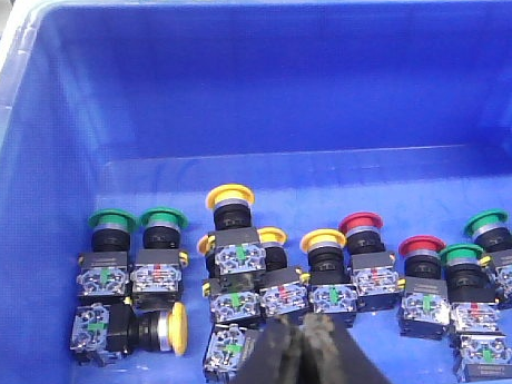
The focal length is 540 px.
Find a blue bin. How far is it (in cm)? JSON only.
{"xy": [424, 107], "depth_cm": 50.7}
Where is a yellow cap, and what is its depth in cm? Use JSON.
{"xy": [226, 192], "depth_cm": 42.4}
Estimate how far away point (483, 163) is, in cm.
54.0
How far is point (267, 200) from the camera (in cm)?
49.9
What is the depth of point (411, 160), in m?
0.538
